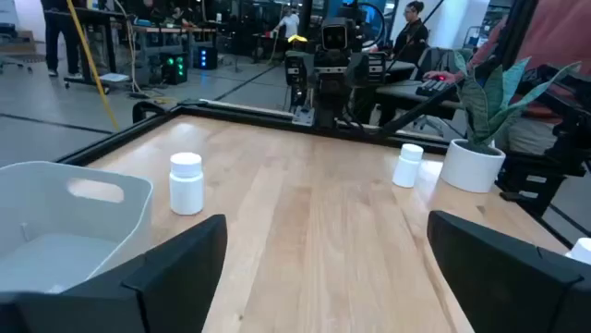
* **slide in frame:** False
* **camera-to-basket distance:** 32 cm
